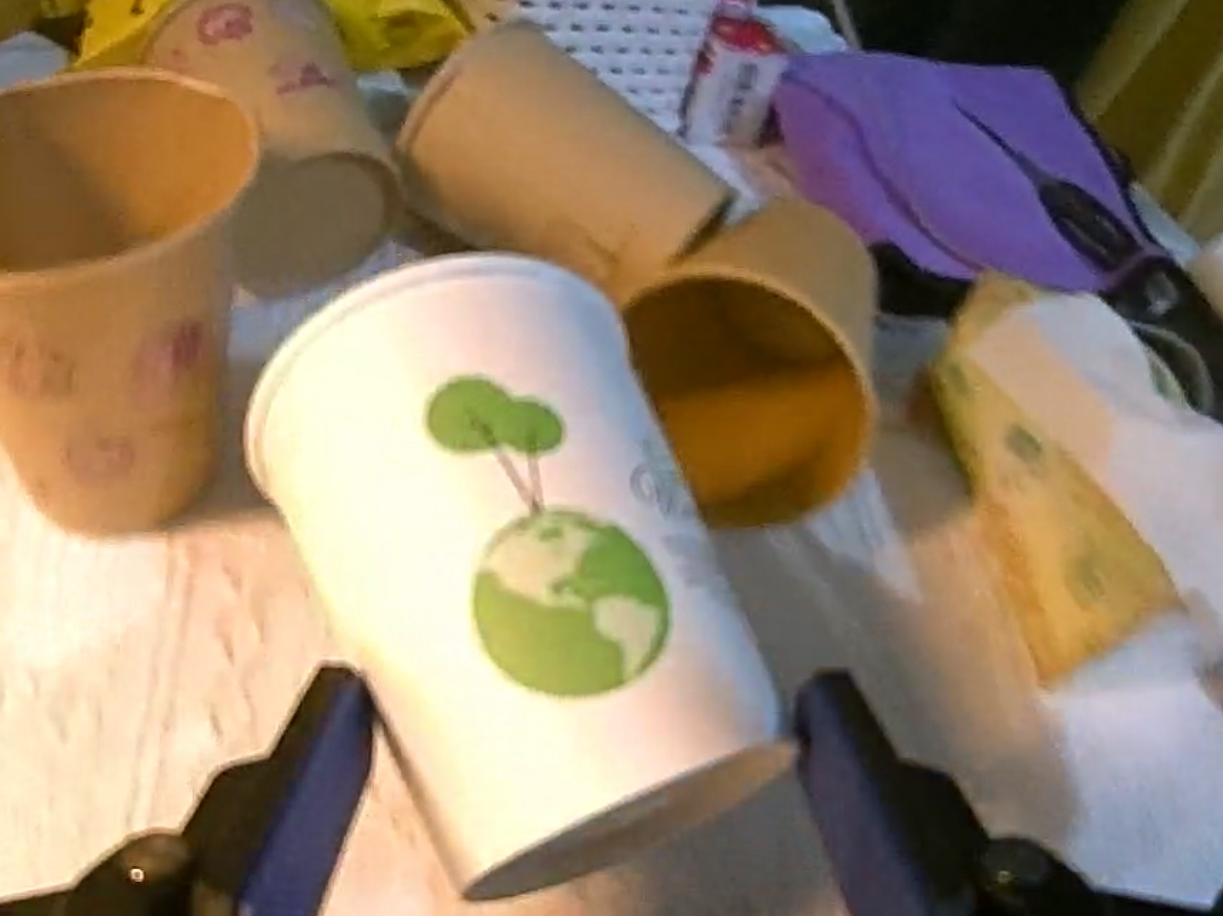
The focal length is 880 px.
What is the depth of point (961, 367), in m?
0.25
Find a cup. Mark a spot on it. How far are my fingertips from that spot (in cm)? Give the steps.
Where the fingertips would meet: at (575, 705), depth ≈ 13.1 cm
Cup: at (460, 453), depth ≈ 11.1 cm
Forward = object depth - fingertip depth = 11.1 - 13.1 = -2.0 cm
Right of the fingertips ≈ -1.5 cm
Down from the fingertips ≈ -3.8 cm
Distance = √(forward² + right² + down²) = √((-2.0)² + (-1.5)² + (-3.8)²) = 4.5 cm
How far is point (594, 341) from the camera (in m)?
0.13
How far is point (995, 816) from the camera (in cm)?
18.8
